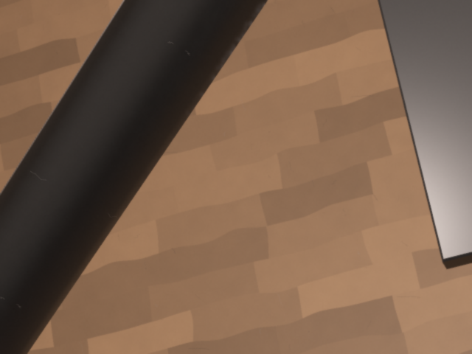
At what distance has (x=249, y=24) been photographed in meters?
0.434

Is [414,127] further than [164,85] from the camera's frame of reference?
Yes

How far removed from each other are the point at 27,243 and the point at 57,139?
0.139 feet

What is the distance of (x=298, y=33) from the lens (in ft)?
5.982

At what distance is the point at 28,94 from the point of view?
194.5 centimetres

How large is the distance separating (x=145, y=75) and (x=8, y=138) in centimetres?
154.6

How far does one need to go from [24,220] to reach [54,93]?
150.9 centimetres

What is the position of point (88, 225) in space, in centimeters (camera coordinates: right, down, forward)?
(-5.7, 1.9, 44.8)

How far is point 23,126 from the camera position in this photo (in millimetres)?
1929

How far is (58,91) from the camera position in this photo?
75.92 inches

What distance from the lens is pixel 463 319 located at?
1.607 metres

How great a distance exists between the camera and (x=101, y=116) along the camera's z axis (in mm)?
430

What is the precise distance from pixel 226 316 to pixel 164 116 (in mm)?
1303

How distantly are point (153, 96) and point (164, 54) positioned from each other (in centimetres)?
1.7

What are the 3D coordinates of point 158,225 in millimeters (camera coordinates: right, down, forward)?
(-120, 75, 1796)

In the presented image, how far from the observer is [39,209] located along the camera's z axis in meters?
0.443

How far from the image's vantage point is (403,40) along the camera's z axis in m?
1.001

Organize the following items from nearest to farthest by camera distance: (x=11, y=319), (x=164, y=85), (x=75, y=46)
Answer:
(x=164, y=85) → (x=11, y=319) → (x=75, y=46)

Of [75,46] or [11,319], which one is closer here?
[11,319]

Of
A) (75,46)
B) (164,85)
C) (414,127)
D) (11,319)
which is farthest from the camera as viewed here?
(75,46)

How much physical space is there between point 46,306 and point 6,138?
1.505 meters

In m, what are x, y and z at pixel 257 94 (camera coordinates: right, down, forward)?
(0.034, -0.128, 1.812)
